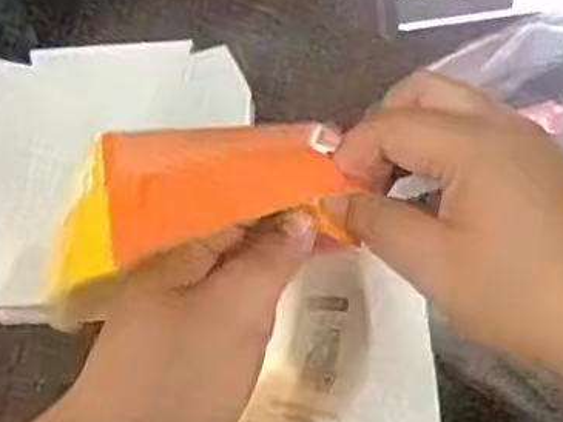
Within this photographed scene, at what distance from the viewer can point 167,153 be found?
306mm

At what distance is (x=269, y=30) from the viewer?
637 mm

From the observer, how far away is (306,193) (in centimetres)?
31.6

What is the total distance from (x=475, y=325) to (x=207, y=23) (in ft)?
1.338

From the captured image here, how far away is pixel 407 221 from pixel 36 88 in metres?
0.381

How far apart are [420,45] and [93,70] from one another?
0.708 feet

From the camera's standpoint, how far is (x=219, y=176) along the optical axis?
1.006 feet

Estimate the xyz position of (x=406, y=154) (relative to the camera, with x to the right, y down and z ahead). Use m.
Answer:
(0.042, -0.019, 0.296)

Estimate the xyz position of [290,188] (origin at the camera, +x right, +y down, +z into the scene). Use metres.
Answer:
(0.004, -0.008, 0.315)

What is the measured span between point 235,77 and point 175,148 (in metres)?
0.297

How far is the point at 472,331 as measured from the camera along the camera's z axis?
0.968ft

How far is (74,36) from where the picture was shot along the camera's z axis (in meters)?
0.664

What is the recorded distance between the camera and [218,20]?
0.647m

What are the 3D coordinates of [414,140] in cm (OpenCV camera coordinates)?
(4.4, -2.3, 29.4)

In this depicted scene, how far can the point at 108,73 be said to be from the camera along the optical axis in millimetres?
612

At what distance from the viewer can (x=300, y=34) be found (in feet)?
2.064
